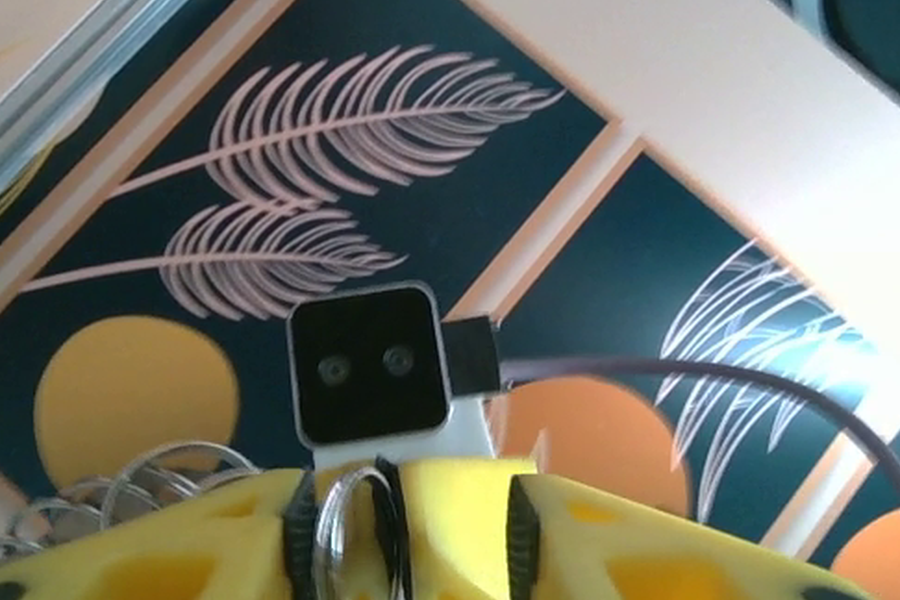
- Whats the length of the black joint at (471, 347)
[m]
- 0.022 metres
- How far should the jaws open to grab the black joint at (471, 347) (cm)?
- 1.5 centimetres
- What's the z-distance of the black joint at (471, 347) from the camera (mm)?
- 210 millimetres
